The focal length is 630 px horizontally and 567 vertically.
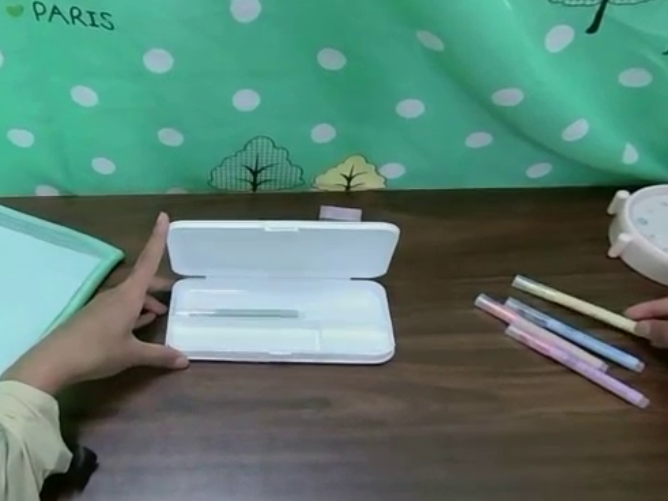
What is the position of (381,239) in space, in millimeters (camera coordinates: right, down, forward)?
(41, -12, 591)

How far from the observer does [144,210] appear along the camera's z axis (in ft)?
2.295

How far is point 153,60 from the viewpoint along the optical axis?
544mm

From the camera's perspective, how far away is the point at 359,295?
0.612m

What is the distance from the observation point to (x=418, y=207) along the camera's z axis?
71.5 cm

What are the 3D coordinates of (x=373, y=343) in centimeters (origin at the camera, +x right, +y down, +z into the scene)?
(3.2, 9.1, 58.3)

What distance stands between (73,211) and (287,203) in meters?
0.246

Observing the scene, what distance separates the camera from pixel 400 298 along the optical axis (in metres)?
0.622

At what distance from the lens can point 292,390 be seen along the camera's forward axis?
55.4 centimetres

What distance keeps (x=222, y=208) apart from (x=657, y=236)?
44.2cm

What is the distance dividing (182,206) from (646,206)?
0.490 m

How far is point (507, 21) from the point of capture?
0.533m

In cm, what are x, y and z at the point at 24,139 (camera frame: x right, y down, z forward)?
(-31.7, -12.8, 60.6)

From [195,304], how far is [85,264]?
117 millimetres

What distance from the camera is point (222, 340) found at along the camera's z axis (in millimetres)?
571

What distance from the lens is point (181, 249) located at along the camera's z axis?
0.605m
